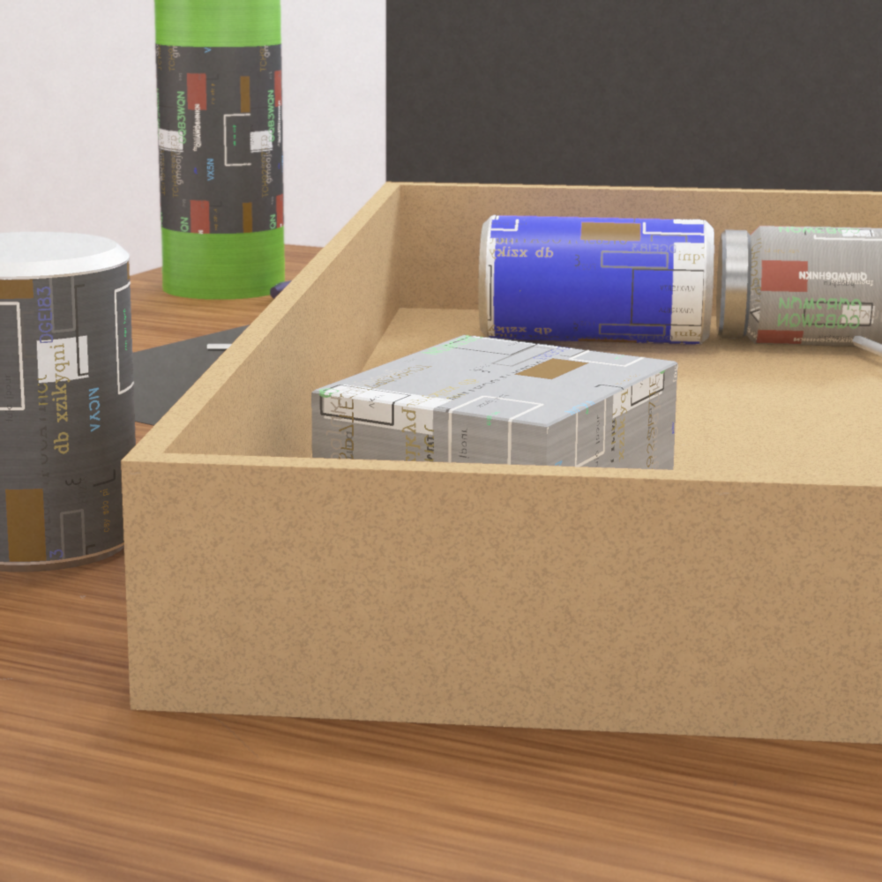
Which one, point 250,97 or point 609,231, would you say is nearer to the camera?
point 609,231

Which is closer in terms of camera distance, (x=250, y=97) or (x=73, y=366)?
(x=73, y=366)

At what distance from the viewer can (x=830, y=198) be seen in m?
1.084

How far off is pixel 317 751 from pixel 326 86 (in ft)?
11.810

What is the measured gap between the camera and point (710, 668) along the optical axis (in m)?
0.538

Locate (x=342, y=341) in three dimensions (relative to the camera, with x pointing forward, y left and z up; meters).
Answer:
(0.897, 0.046, 0.046)

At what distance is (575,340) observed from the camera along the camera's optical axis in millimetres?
1028

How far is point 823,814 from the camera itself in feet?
1.630

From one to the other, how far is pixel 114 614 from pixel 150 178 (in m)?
3.508

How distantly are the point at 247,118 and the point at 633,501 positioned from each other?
668mm

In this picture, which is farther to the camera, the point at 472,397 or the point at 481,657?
the point at 472,397

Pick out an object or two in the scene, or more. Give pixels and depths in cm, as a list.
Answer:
- can (596, 280): 99.9 cm

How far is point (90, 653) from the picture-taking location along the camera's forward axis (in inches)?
23.71

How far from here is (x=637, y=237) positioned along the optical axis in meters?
1.004

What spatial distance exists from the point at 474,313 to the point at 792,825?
646mm

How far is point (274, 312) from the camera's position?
2.439ft

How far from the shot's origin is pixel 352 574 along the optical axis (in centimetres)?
54.1

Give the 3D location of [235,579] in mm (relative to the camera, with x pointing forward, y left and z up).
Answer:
(545, 58, -39)
